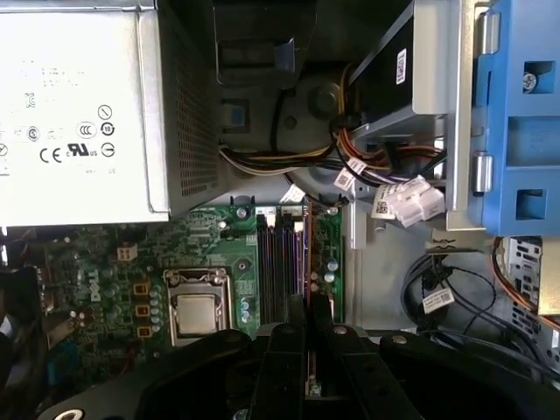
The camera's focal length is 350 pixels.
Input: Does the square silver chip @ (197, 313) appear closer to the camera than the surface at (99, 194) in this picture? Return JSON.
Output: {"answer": false}
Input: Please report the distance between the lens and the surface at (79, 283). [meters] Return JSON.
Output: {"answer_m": 0.281}
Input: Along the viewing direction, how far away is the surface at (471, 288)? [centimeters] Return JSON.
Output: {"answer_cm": 30.1}
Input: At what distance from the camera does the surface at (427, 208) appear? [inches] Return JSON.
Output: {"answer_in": 6.1}
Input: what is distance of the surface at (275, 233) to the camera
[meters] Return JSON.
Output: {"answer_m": 0.272}
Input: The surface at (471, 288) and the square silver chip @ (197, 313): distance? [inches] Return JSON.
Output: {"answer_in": 9.3}
